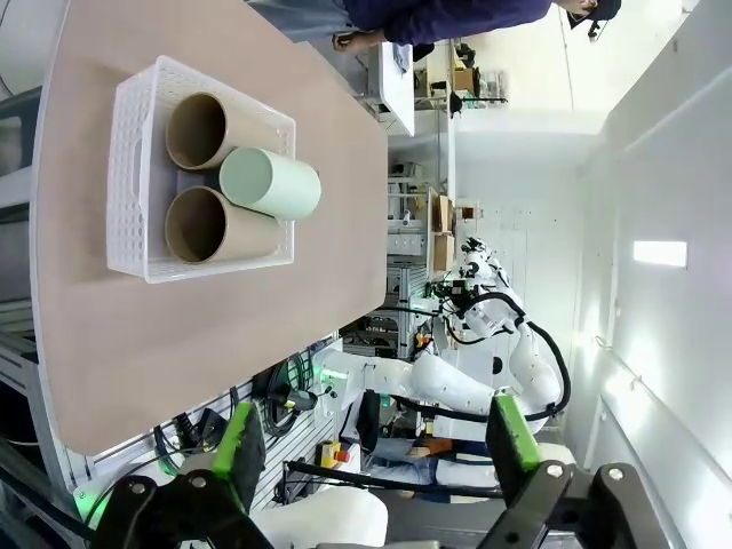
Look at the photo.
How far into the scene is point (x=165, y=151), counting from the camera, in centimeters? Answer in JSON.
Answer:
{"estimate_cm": 42.6}
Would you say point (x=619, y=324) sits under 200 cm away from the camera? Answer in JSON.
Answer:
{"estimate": false}
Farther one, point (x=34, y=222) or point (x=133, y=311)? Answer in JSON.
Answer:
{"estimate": "point (x=133, y=311)"}
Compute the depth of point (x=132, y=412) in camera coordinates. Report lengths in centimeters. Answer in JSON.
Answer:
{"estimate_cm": 39.2}
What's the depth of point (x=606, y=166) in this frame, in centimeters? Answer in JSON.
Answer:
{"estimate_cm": 377.4}
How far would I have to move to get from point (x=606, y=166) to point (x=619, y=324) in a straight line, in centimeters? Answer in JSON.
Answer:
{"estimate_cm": 166.0}
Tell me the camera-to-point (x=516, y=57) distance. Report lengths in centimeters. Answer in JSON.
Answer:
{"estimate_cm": 404.3}
